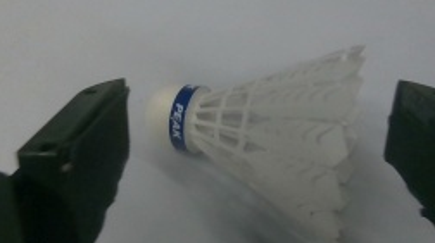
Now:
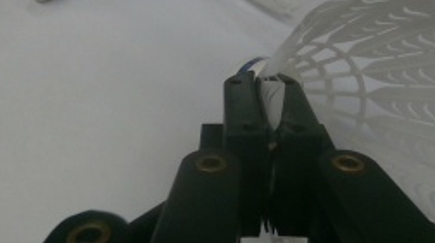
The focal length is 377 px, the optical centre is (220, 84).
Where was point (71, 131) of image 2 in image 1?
out of view
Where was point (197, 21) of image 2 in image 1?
out of view
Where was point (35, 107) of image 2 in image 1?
out of view
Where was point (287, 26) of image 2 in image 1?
out of view
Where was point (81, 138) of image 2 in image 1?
out of view
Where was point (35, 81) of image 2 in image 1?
out of view
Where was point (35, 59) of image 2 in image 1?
out of view
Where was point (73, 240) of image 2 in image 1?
on the gripper
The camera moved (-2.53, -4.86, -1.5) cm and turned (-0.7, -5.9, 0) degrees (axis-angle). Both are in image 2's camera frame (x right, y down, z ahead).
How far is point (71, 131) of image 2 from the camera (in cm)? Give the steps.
Match in image 1: out of view, so can't triangulate
Estimated depth: about 21.0 cm
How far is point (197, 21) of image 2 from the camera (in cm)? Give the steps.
Match in image 1: out of view, so can't triangulate
Estimated depth: about 24.2 cm
